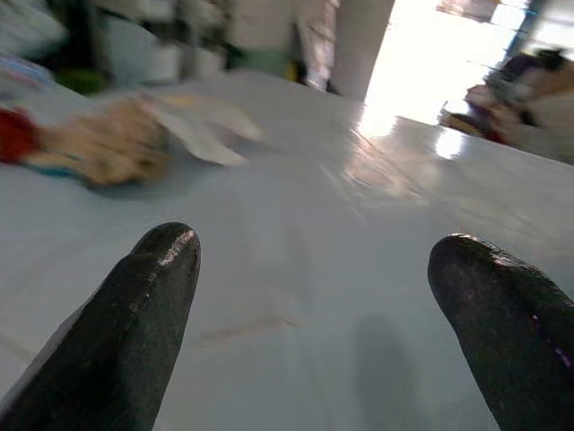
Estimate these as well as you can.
[INFO] the spot at column 368, row 293 distance from lens: 26 centimeters.
[INFO] point-to-point distance the spot at column 134, row 146–the spot at column 224, row 206: 9 centimeters.
[INFO] Distance (the spot at column 368, row 293, the spot at column 266, row 224): 10 centimeters.
[INFO] range to the spot at column 267, row 380: 18 centimeters.
